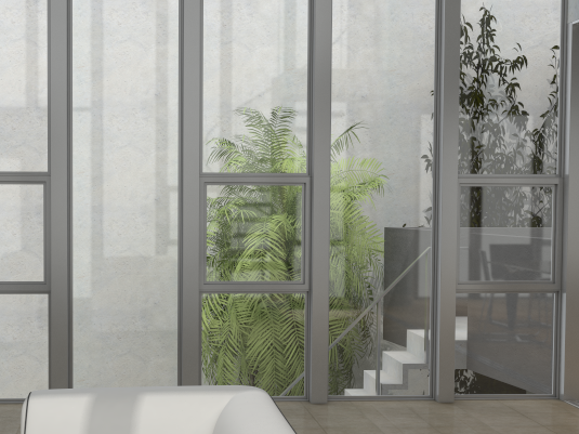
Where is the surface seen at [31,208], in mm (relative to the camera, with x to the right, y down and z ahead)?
(-1798, -63, 6574)

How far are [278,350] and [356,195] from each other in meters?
1.24

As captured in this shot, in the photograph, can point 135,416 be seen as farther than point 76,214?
No

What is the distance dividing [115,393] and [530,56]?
4637 millimetres

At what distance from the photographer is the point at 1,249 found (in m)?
6.55

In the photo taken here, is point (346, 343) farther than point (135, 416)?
Yes

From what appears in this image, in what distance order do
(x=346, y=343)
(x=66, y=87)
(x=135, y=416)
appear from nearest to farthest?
(x=135, y=416) → (x=66, y=87) → (x=346, y=343)

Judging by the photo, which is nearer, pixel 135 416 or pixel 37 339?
pixel 135 416

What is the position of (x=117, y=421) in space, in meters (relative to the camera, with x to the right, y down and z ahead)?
(-0.64, 0.76, 3.51)

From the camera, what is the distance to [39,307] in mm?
6596

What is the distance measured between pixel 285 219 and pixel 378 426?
1610 millimetres

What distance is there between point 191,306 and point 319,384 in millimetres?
1069

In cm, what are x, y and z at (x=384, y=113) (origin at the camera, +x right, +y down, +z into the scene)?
(67, -74, 697)

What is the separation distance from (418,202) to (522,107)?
3.32 feet

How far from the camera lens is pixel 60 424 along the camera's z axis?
347 cm

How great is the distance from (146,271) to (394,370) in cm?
193

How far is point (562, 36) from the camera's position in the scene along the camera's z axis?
7.16m

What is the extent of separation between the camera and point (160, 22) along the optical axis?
22.0 feet

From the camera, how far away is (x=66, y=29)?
255 inches

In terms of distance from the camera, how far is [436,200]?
276 inches

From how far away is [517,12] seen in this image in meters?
7.11

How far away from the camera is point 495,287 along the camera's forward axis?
709 cm

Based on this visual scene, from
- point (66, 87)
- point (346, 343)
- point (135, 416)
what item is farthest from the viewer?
point (346, 343)
